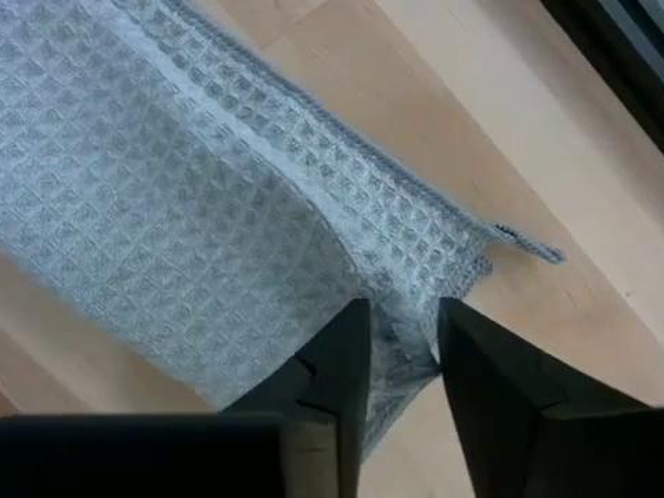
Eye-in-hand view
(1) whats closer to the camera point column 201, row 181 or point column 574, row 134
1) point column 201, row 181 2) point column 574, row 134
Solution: 1
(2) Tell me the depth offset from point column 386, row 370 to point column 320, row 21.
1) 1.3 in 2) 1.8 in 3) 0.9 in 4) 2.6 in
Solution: 1
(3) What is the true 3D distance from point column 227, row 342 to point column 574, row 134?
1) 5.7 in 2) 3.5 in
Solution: 1
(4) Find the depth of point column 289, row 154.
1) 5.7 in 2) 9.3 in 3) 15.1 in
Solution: 1
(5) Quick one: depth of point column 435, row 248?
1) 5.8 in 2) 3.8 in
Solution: 1
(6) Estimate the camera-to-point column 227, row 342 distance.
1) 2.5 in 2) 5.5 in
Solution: 2
